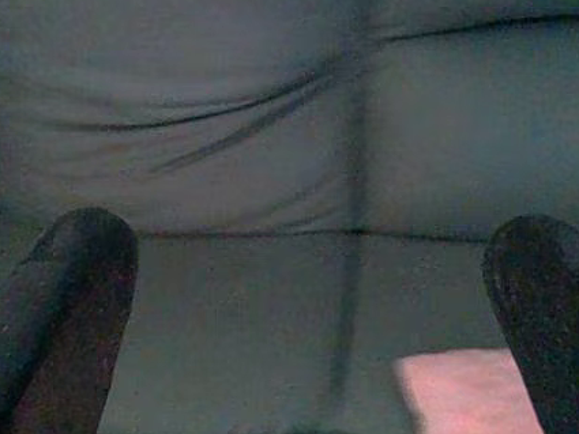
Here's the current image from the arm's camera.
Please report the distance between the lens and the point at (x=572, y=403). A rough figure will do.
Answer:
about 8cm
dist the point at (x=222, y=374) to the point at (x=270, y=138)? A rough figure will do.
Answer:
about 30cm
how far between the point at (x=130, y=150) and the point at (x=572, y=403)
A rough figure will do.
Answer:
about 68cm
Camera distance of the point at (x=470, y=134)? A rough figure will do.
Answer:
about 65cm
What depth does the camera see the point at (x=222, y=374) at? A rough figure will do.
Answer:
about 53cm
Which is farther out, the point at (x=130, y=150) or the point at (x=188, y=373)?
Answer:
the point at (x=130, y=150)
